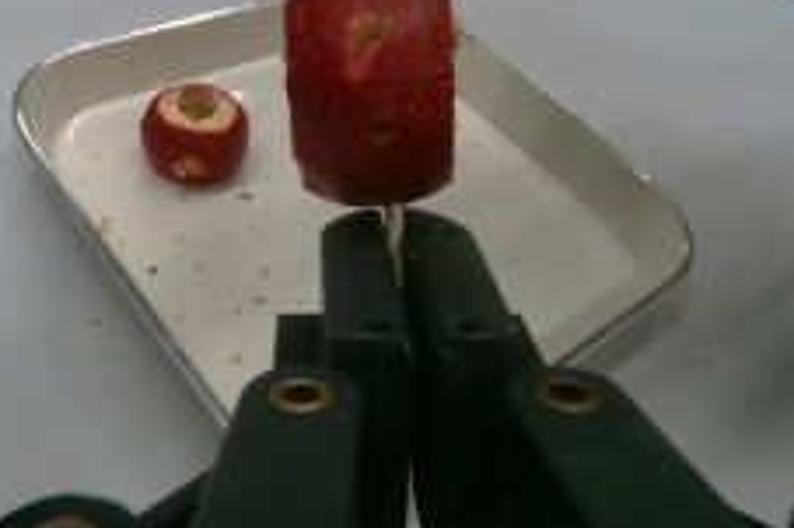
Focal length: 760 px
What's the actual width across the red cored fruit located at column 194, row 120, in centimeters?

2.8 cm.

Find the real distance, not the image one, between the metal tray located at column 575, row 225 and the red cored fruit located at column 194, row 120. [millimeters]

117 mm.

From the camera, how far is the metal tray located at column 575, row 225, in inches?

9.0 in.

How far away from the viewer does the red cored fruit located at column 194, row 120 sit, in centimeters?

20.4 cm.

